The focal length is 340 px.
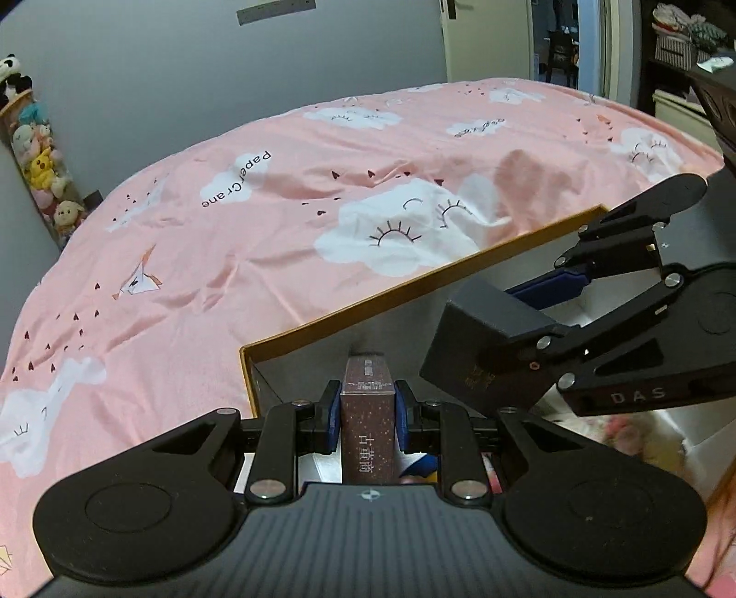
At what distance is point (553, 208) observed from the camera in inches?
13.39

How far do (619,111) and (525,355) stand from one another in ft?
3.29

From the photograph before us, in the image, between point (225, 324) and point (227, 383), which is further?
point (225, 324)

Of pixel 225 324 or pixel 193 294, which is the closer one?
pixel 225 324

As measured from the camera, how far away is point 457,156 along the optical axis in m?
0.41

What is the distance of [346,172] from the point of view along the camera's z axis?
1.718 feet

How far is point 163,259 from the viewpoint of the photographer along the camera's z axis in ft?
1.43

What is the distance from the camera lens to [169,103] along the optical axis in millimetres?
1333

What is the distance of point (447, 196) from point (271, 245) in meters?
0.22

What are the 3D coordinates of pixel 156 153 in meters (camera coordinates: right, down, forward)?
(-1.162, -0.831, 1.470)

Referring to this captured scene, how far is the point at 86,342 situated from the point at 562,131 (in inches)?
38.21

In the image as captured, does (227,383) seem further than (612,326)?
Yes

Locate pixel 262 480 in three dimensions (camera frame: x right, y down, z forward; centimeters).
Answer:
(-2.2, 3.6, 6.3)

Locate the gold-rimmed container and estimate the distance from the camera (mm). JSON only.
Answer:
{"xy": [414, 285], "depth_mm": 202}

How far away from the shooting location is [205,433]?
82 millimetres

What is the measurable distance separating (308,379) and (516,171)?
1.088 ft

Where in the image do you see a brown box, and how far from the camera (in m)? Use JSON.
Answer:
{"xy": [366, 433], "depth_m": 0.130}

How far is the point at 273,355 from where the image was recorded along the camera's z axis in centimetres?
19.2

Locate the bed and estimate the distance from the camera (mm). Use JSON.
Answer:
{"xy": [275, 229], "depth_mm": 421}

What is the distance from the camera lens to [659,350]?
3.12 inches
